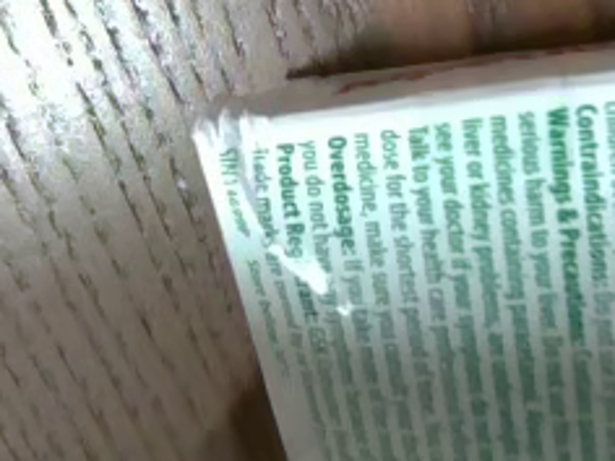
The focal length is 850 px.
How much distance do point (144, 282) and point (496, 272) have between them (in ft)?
0.17

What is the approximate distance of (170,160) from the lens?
0.10m

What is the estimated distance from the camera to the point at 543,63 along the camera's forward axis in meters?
0.07

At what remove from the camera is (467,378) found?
0.07 meters

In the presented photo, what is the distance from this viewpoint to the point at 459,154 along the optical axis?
6.9 cm

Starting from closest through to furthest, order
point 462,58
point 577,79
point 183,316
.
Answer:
1. point 577,79
2. point 462,58
3. point 183,316

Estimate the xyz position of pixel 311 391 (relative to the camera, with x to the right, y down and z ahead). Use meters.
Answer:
(0.001, 0.015, 0.079)

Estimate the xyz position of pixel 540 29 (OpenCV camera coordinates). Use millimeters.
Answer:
(24, -21, 87)

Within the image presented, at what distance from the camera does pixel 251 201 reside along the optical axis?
75mm

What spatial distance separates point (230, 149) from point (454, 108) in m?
0.02

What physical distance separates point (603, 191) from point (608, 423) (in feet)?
0.07

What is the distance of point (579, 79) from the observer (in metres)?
0.07

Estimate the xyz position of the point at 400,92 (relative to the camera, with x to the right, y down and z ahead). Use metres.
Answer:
(0.008, -0.011, 0.071)

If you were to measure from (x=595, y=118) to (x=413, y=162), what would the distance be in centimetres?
1.5

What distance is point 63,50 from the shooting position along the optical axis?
10.1 cm

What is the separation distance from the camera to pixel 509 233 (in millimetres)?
69

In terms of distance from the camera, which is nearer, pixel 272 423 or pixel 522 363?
pixel 522 363

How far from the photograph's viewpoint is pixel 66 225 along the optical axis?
0.357ft

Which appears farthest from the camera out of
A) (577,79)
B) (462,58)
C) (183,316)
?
(183,316)

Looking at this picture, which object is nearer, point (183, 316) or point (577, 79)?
point (577, 79)

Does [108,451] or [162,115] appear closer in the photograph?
[162,115]

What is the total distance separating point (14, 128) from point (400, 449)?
0.06 m

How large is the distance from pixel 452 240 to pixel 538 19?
3.0 cm
